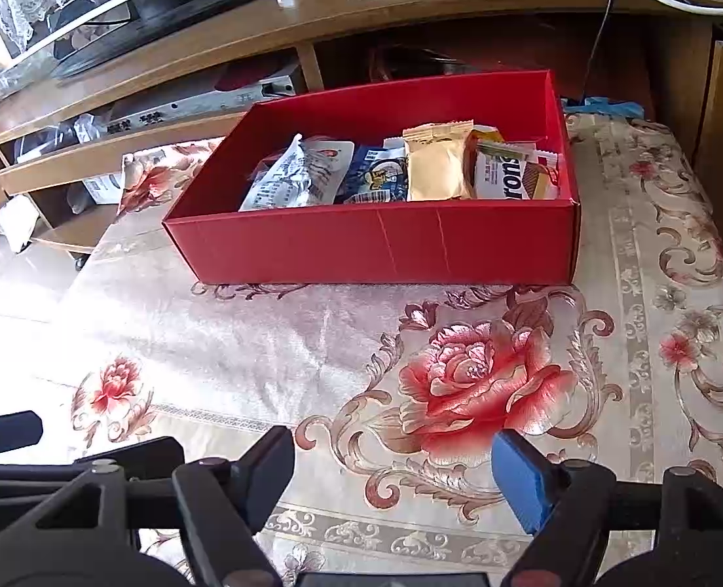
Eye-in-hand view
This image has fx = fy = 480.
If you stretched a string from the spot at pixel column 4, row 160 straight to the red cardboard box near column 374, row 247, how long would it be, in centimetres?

~87.7 cm

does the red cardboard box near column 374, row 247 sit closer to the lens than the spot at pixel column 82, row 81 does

yep

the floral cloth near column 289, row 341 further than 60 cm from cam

nope

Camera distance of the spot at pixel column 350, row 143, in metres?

~0.362 m

